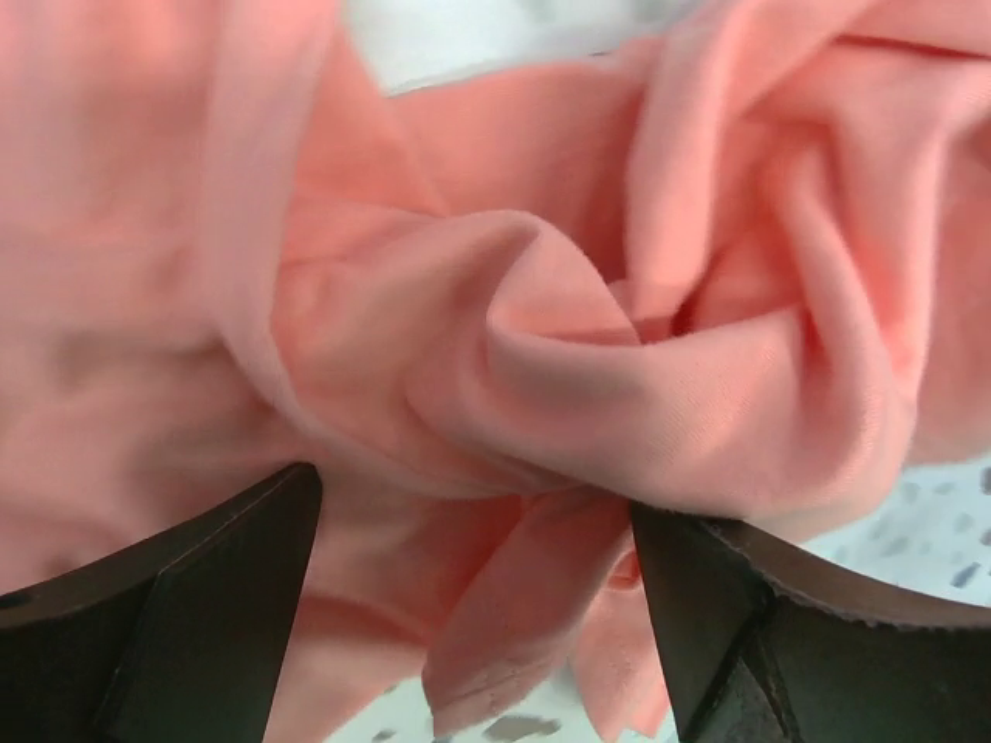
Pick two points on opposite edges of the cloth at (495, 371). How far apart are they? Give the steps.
Physical span ≈ 14.9 cm
Edge pixels: (495, 75), (495, 712)
Span in the image = 712 - 75 = 637 px
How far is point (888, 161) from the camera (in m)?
0.124
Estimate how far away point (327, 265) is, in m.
0.120
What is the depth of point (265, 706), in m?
0.114
